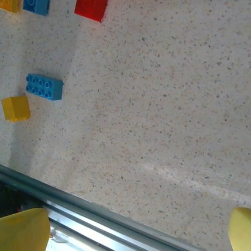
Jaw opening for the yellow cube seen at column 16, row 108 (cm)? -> roughly 4.4 centimeters
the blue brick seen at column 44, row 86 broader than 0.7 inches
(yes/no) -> yes
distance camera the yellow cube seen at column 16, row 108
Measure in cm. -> roughly 40.2 centimeters
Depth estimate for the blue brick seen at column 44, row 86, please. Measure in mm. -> roughly 362 millimeters
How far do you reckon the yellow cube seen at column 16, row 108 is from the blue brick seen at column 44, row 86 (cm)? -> roughly 8.3 centimeters
